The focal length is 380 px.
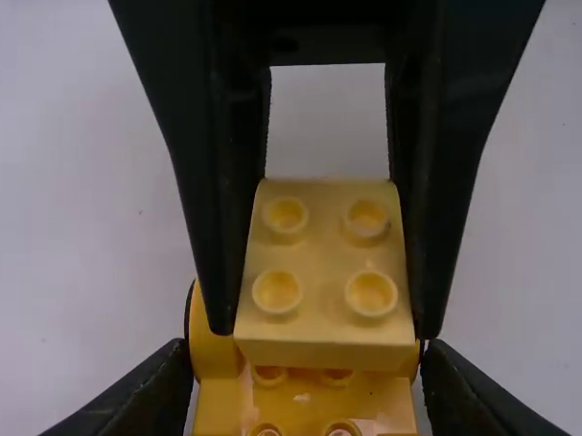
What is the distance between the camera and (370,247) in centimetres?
7.7

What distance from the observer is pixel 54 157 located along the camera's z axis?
0.18 meters

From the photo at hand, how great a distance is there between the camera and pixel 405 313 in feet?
0.23

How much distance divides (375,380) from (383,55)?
3.44 inches

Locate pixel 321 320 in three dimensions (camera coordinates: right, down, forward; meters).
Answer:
(0.006, 0.019, 0.069)

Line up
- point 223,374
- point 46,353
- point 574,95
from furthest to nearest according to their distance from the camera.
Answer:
1. point 574,95
2. point 46,353
3. point 223,374

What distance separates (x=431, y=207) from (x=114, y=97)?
8.04 inches

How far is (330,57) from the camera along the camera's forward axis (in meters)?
0.11

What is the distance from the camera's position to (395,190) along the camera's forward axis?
0.08m

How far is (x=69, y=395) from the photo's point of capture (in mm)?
110

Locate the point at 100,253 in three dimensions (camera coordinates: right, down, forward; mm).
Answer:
(-72, 13, 143)

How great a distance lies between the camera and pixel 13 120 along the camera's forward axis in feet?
0.66

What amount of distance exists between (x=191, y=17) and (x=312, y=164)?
11.7 cm

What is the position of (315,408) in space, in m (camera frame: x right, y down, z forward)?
(0.006, 0.044, 0.084)

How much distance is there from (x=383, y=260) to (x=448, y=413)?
3.0cm

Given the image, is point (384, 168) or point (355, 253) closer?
point (355, 253)

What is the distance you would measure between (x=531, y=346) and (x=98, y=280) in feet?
0.48

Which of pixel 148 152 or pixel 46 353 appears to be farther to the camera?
pixel 148 152

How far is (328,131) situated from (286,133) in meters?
0.02

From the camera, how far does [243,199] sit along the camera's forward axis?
0.07 meters

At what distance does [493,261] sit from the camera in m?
0.13

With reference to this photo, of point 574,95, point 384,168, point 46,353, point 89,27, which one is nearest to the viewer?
point 46,353

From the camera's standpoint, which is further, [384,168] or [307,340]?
[384,168]
